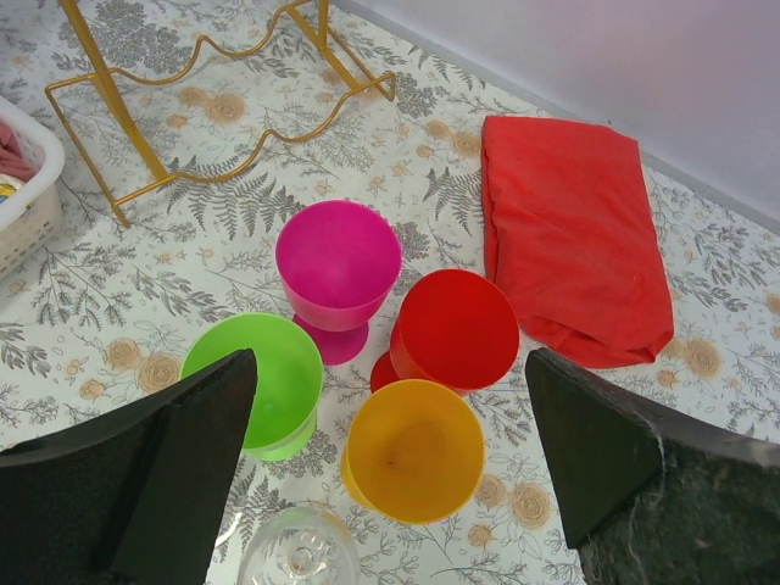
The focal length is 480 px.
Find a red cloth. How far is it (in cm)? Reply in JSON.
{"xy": [573, 256], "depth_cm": 50.4}
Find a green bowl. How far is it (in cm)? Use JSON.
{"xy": [283, 419], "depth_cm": 30.7}
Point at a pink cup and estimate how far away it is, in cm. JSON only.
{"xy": [336, 250], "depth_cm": 37.7}
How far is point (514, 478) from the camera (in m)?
0.45
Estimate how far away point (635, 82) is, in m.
0.59
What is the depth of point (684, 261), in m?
0.58
